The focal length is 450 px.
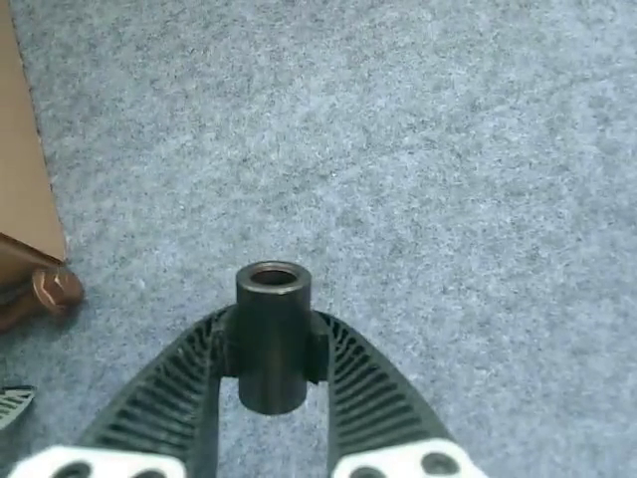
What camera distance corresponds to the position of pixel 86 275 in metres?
0.19

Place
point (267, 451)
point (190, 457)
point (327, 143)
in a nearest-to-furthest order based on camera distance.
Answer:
point (190, 457)
point (267, 451)
point (327, 143)

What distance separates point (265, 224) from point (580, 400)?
0.13m

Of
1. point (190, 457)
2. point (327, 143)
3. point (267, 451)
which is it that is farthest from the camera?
point (327, 143)

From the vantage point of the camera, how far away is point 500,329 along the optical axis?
15.9 cm

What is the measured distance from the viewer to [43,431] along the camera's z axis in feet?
0.55

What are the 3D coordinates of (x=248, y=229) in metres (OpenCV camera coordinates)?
(-0.032, -0.004, 0.185)

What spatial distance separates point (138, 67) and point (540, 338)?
0.21m

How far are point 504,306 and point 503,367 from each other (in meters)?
0.02

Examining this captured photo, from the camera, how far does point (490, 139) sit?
185mm

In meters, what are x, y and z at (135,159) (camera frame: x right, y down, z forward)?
(-0.086, -0.036, 0.203)

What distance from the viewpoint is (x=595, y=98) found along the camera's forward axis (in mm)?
185

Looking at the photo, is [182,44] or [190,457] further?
[182,44]

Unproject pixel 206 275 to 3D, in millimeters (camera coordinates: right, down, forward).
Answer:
(-48, 15, 181)

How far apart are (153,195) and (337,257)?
86mm

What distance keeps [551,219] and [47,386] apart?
0.668 ft

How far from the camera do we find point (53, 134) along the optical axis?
0.21 m

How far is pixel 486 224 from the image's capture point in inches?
6.80

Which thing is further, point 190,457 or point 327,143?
point 327,143

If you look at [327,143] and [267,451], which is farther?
[327,143]

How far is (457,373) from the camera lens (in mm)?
156

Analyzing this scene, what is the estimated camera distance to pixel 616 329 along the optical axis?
15.4 cm

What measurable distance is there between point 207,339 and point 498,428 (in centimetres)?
10.1
